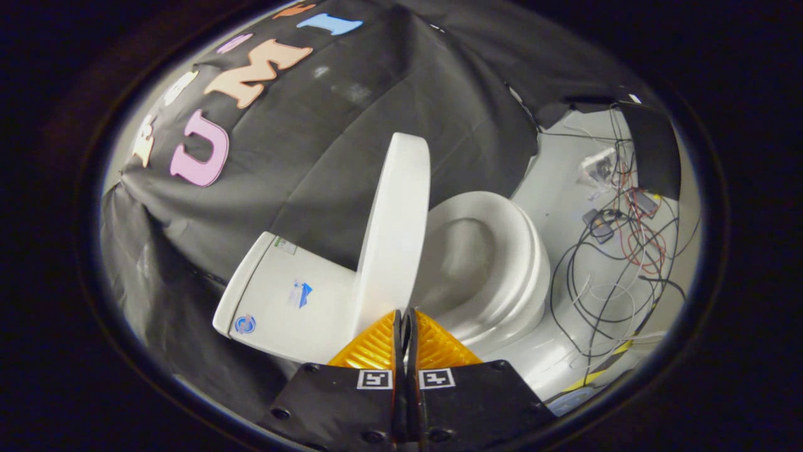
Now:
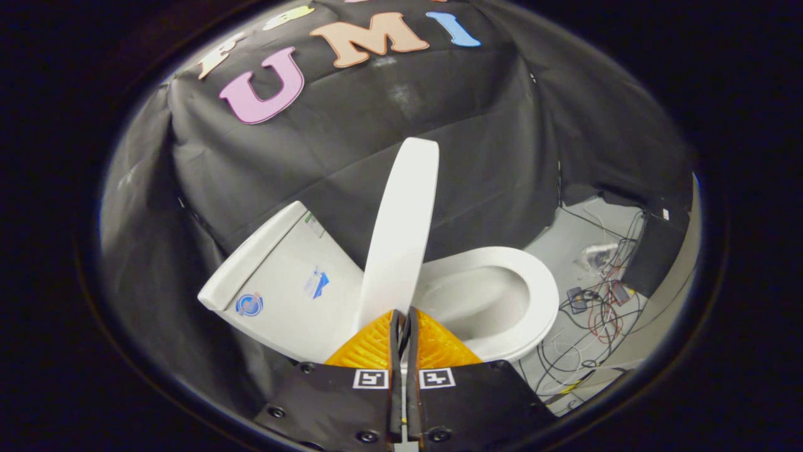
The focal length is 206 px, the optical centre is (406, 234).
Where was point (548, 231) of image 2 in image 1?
[537, 160]
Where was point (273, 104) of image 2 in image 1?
[215, 161]
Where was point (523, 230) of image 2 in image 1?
[507, 168]
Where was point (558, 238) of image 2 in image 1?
[550, 164]
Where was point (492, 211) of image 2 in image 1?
[464, 166]
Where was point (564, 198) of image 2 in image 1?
[540, 122]
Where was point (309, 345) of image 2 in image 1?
[309, 348]
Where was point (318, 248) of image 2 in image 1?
[293, 263]
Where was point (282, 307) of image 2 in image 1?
[273, 321]
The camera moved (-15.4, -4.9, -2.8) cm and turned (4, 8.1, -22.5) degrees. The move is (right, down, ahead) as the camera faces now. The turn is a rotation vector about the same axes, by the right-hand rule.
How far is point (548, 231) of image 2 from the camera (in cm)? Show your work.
Match in image 1: (537, 160)
Lens distortion: too large to triangulate
Depth by eye ≈ 90.3 cm
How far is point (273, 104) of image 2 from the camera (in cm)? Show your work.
Match in image 1: (215, 161)
Lens distortion: too large to triangulate
Depth by eye ≈ 41.5 cm
